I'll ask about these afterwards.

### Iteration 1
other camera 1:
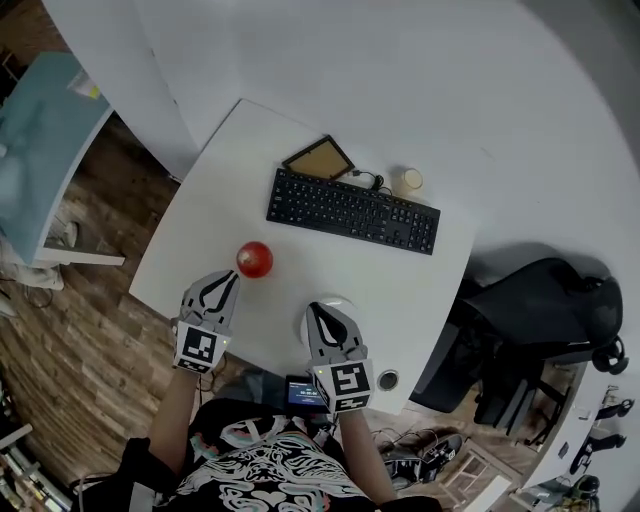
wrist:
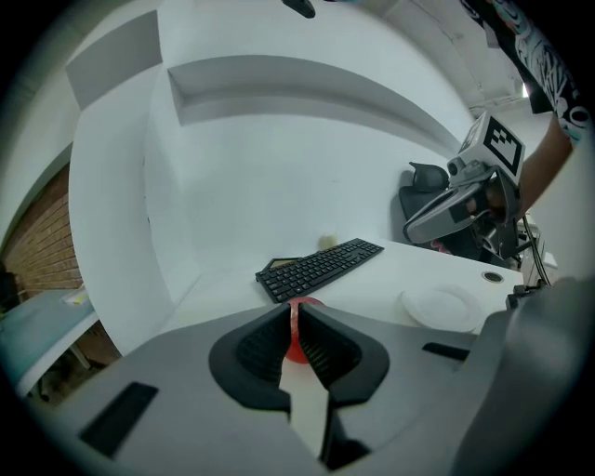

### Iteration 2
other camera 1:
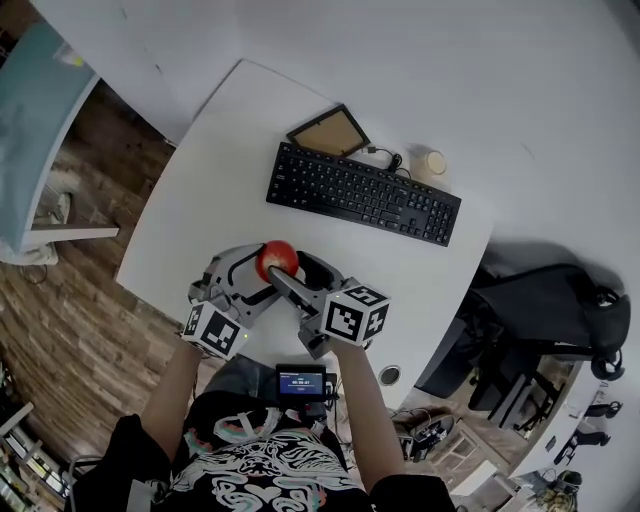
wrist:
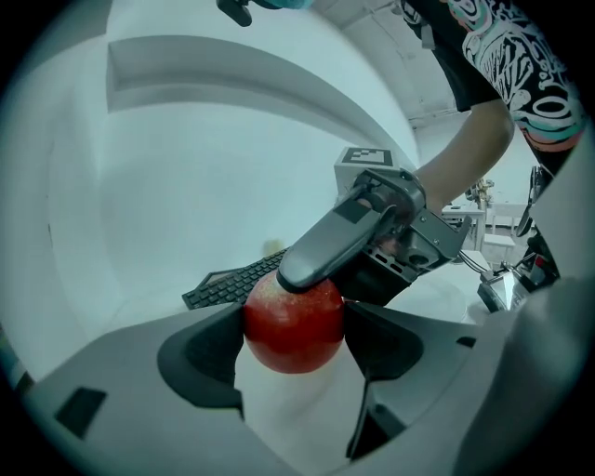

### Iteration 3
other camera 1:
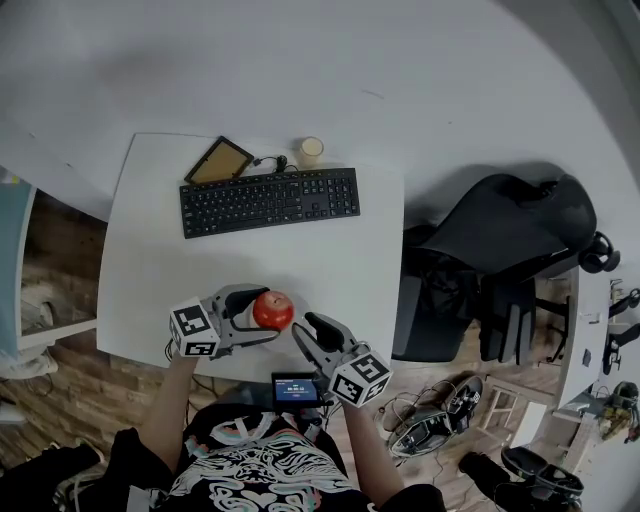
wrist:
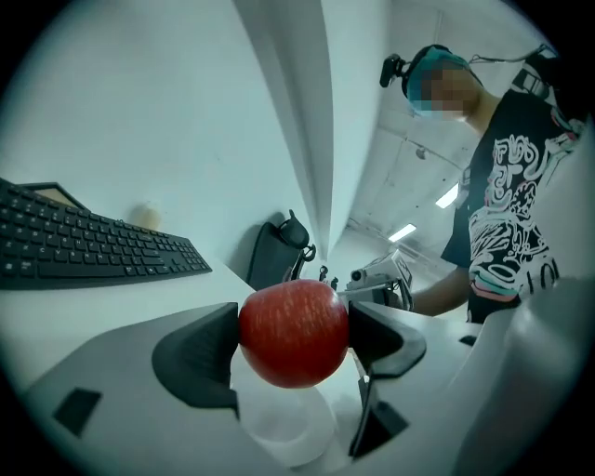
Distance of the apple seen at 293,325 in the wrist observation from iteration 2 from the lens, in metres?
0.064 meters
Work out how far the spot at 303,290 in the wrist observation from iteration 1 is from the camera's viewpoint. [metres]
0.296 meters
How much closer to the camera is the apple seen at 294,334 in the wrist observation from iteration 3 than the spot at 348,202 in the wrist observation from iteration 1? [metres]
0.510 meters
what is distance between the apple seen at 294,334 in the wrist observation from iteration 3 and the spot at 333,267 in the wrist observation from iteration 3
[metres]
4.563 meters
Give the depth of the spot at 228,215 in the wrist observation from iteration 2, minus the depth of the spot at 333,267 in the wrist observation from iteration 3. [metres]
-3.984 meters
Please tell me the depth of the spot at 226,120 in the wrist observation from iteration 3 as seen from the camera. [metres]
0.311 meters
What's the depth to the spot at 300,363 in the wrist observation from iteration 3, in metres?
0.076 meters
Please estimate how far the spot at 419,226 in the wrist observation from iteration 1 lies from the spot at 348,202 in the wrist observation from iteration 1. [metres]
0.505 meters
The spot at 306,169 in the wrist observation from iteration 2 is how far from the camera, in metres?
0.596 meters
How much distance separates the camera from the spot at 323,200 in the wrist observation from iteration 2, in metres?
0.672 meters
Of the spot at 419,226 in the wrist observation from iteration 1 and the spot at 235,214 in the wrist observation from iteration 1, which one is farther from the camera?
the spot at 235,214 in the wrist observation from iteration 1
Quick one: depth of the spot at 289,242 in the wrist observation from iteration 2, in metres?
0.560 meters
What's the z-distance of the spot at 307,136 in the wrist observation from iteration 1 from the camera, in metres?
0.499 meters
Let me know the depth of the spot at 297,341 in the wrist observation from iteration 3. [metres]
0.079 meters
